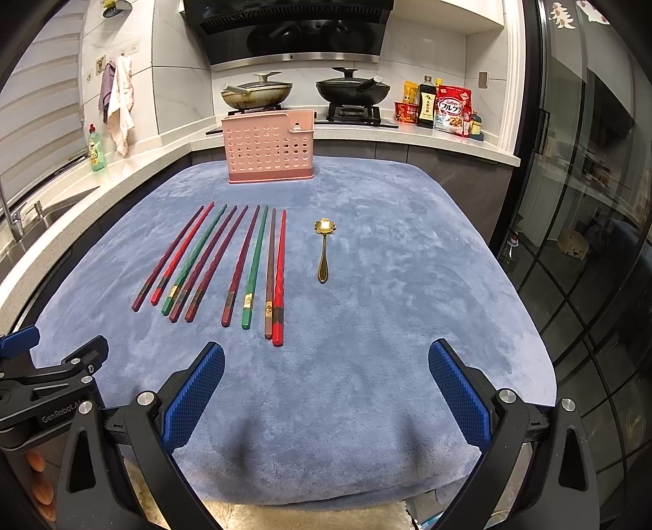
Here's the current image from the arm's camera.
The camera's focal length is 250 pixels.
Assess if the spot at x=461, y=324 is at a larger distance from the camera than the spot at x=487, y=150. -> No
What distance is the spot at x=512, y=323 from the camera at? Tell me briefly. -> 22.4 centimeters, roughly.
The spot at x=209, y=153 is how far from the camera? Tell me briefly. -> That's 77.6 centimeters.
How much farther from the camera is the spot at x=119, y=323 than the spot at x=287, y=404? Tell me briefly. -> The gap is 3.8 centimeters.
So how far away from us is the spot at x=497, y=387 in this picture? Tell me briefly. -> Close to 16.9 centimeters.
The spot at x=497, y=387 from the spot at x=487, y=150, distance? Tell me briefly. -> I'd say 95.1 centimeters.
What's the as-the-crow-flies distance from the spot at x=209, y=153 to the spot at x=461, y=324? Tell me briefly. -> Around 93.0 centimeters, point to point.
